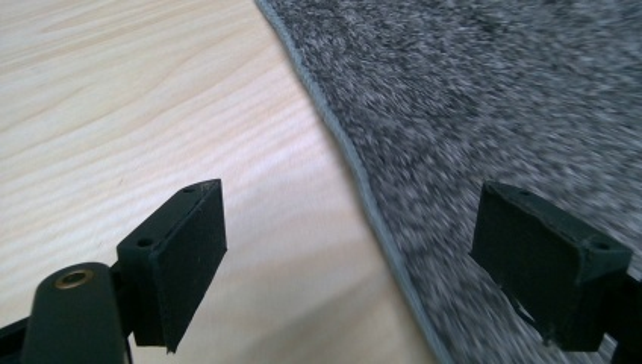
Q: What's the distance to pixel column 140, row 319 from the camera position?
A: Roughly 2.6 inches from the viewpoint.
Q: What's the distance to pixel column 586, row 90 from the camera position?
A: Roughly 6.9 inches from the viewpoint.
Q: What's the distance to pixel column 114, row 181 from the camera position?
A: Roughly 5.6 inches from the viewpoint.
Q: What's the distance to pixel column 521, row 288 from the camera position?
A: Roughly 3.1 inches from the viewpoint.
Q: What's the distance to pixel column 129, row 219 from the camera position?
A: Roughly 5.4 inches from the viewpoint.
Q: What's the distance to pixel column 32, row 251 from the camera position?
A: Roughly 5.1 inches from the viewpoint.
